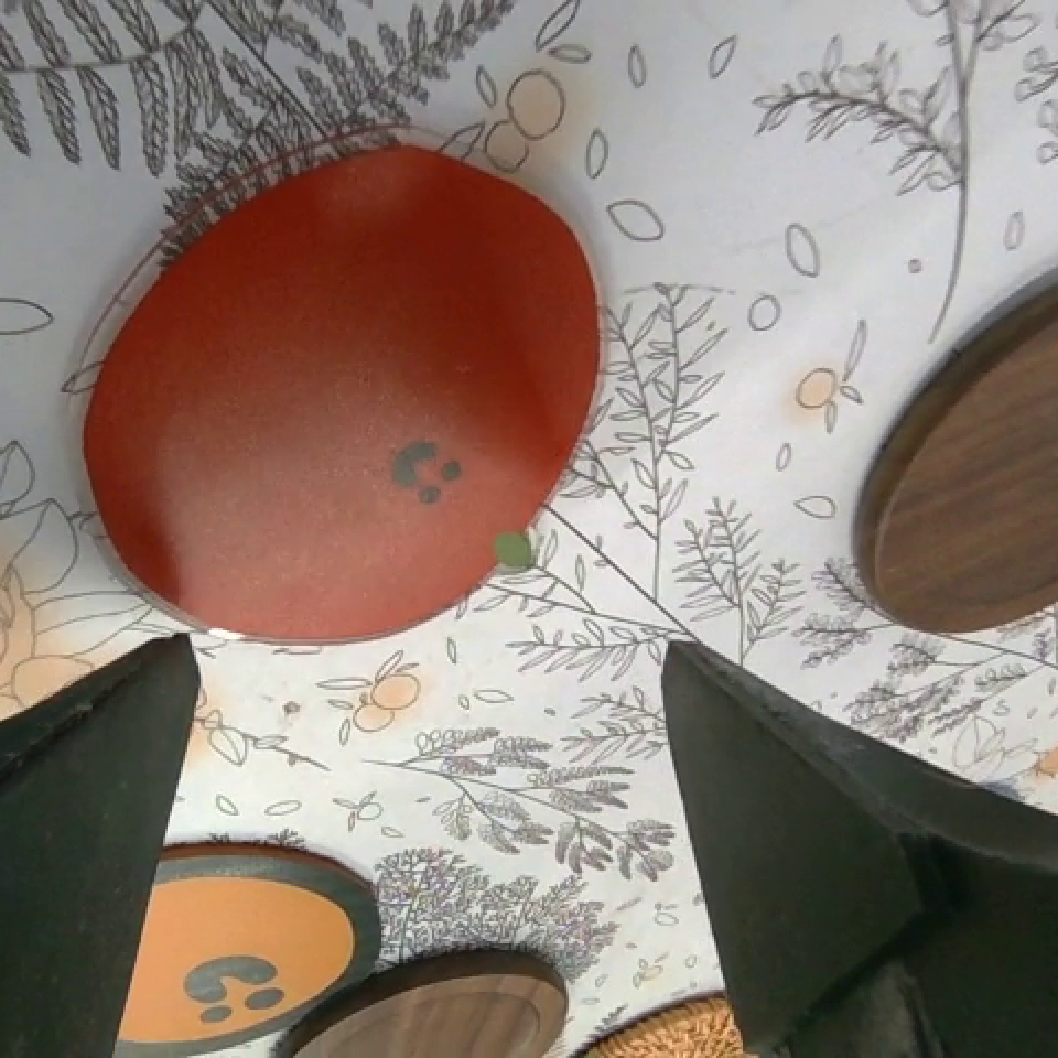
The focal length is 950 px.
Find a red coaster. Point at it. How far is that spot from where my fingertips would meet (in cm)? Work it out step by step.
Where the fingertips would meet: at (424, 659), depth ≈ 14.9 cm
Red coaster: at (349, 397), depth ≈ 14.1 cm
Ahead = object depth - fingertip depth = 14.1 - 14.9 = -0.8 cm
Right of the fingertips ≈ -1.1 cm
Down from the fingertips ≈ -4.0 cm
Straight-line distance = sqrt(ahead^2 + right^2 + down^2) = sqrt((-0.8)^2 + (-1.1)^2 + (-4.0)^2) = 4.2 cm
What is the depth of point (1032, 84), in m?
0.147
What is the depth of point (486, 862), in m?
0.234
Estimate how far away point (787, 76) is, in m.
0.135
